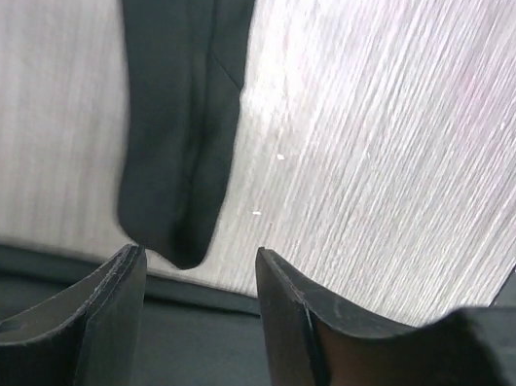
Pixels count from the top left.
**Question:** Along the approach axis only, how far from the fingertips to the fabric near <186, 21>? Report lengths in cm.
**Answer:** 10.6 centimeters

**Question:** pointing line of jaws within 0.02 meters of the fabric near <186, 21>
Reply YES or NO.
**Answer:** NO

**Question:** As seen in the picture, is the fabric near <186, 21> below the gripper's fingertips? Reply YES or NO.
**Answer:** NO

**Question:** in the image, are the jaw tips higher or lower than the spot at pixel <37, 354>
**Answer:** higher

